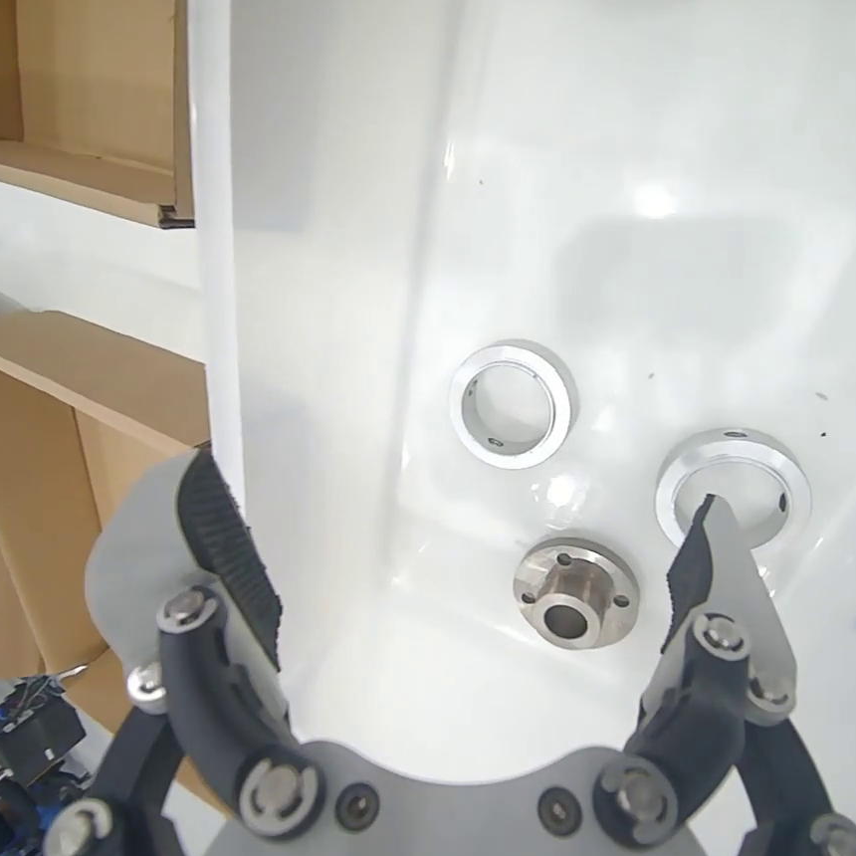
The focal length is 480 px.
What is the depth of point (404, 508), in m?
0.24
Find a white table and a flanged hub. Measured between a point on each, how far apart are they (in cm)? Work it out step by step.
White table: pixel (732, 192), depth ≈ 14.0 cm
Flanged hub: pixel (572, 601), depth ≈ 19.2 cm
Offset across the image ≈ 14.2 cm
Depth offset = 19.2 − 14.0 = 5.2 cm
Distance = √(offset across the image² + depth offset²) = √(14.2² + 5.2²) = 15.1 cm
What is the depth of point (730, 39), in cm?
12.6
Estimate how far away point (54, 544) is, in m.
0.35
